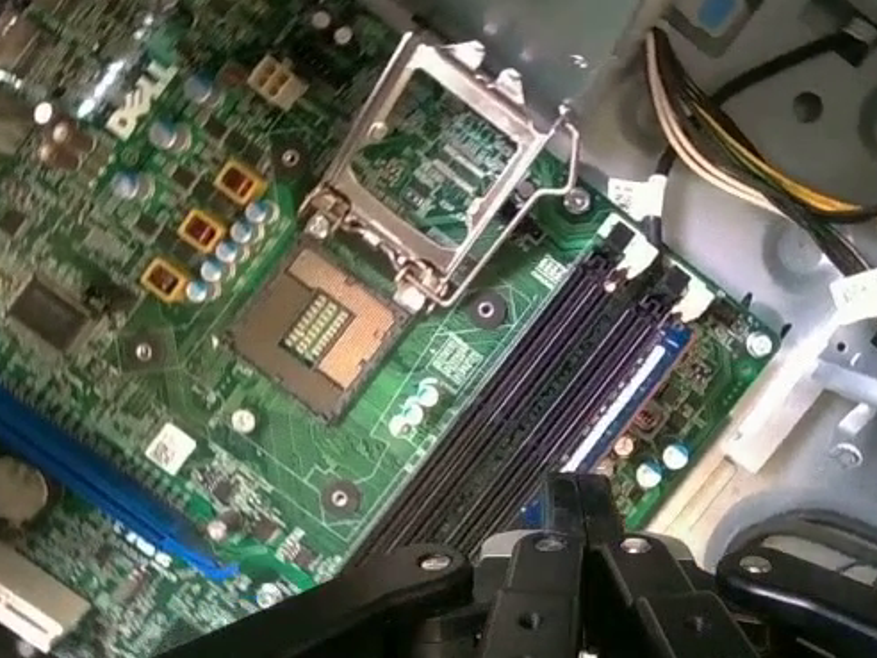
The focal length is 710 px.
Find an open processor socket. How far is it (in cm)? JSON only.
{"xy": [330, 323], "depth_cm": 21.7}
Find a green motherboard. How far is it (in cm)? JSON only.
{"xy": [170, 225], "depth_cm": 21.3}
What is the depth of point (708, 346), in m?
0.221
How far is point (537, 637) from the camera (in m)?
0.085
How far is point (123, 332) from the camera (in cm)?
21.5
